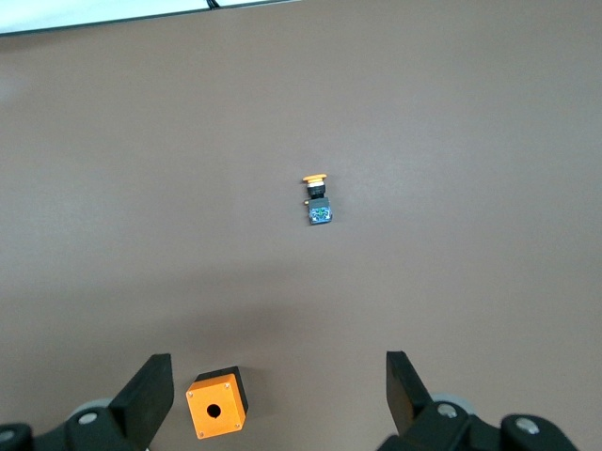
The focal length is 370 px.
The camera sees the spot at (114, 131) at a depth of sixty-one centimetres.
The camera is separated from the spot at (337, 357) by sixty-one centimetres.
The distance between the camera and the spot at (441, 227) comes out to sixty centimetres.
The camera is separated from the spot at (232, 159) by sixty centimetres.
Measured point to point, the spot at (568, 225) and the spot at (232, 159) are fifty-six centimetres apart.
